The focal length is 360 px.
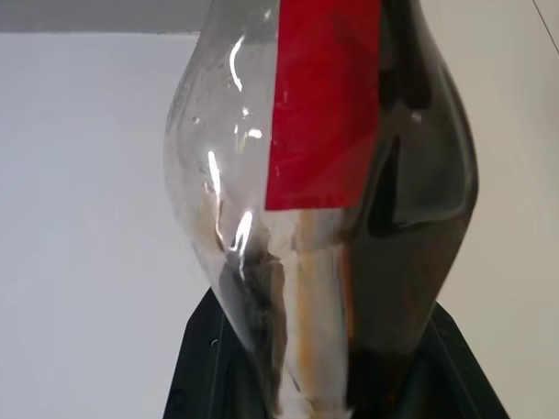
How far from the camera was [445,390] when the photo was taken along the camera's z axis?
0.210 ft

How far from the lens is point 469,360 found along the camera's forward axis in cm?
6.8

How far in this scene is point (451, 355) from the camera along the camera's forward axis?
0.07 meters

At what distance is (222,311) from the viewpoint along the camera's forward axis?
68 mm

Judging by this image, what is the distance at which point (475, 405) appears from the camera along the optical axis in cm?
6.1

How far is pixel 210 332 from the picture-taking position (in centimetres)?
6.7

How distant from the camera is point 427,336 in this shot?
0.07 m

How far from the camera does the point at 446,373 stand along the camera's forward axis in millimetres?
65

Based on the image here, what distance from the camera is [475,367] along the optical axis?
0.221 feet
